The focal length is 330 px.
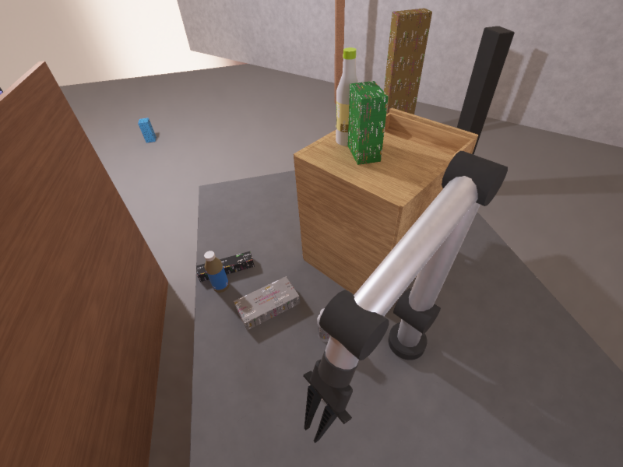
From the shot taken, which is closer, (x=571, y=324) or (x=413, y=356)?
(x=413, y=356)

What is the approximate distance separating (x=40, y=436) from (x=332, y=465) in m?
0.692

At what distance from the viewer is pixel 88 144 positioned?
50.77 inches

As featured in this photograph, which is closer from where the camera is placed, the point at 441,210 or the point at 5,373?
the point at 441,210

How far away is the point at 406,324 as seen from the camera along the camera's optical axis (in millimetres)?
838

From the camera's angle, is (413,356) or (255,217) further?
(255,217)

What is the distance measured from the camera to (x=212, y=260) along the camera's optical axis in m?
1.011

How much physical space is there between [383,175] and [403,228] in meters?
0.136

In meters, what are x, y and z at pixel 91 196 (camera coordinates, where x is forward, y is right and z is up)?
(1.239, -0.815, 0.137)

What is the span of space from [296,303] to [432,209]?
586mm

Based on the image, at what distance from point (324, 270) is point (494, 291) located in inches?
21.21

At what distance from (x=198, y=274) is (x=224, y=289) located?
10.4cm

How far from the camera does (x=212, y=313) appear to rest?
1.041 meters

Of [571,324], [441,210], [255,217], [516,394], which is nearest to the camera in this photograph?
[441,210]

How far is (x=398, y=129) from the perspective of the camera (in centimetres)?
111.2

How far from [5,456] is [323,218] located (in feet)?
2.871

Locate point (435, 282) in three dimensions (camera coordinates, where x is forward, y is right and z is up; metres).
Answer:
(0.730, 0.271, -0.106)

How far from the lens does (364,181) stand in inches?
31.10

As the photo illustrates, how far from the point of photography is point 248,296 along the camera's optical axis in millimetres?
1031

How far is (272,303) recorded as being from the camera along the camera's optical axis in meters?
1.008

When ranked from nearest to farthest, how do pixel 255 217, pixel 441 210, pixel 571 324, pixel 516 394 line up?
pixel 441 210 < pixel 516 394 < pixel 571 324 < pixel 255 217

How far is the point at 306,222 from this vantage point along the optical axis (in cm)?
102.8

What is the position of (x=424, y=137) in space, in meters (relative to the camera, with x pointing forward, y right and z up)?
(1.059, 0.359, 0.305)
